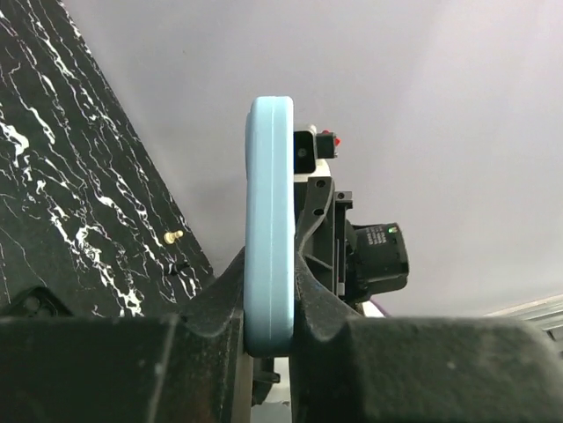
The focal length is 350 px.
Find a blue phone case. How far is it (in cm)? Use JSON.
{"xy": [270, 219], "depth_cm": 9.0}
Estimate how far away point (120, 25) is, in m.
0.625
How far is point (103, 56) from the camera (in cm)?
63.8
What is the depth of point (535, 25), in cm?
51.0
